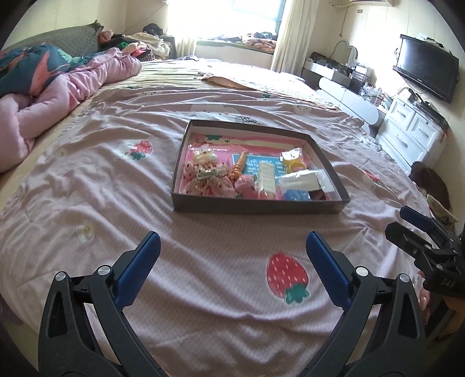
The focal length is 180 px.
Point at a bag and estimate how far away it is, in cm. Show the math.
Location: (293, 162)
Opposite edges: (282, 164), (303, 158)
Size in pixels = sqrt((303 - 282)^2 + (164 - 158)^2) = 22 px
Real size: about 4.4 cm
Depth = focal length * real size / size in pixels = 180 * 4.4 / 22 = 36.0 cm
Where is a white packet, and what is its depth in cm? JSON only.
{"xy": [299, 179], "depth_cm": 29.7}
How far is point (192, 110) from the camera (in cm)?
49.3
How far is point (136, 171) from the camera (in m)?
0.278
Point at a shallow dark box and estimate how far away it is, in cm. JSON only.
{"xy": [256, 204], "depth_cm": 24.5}
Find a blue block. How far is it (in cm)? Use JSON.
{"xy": [296, 195], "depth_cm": 27.3}
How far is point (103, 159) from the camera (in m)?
0.289
